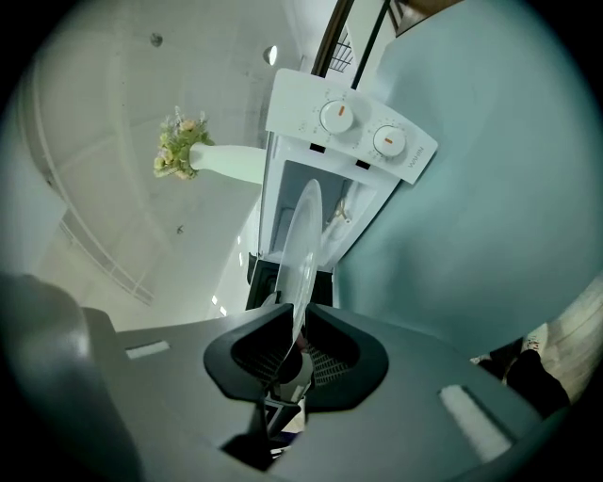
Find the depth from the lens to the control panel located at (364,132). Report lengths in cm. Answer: 15.1
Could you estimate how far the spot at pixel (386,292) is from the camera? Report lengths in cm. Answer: 21.5
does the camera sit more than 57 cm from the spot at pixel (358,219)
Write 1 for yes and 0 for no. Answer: 0
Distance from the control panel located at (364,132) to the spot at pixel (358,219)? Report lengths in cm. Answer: 18.6
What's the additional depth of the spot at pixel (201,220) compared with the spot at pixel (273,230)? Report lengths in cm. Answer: 267.6
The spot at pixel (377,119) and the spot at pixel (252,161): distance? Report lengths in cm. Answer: 28.6
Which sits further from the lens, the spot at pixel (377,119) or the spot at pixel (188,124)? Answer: spot at pixel (188,124)
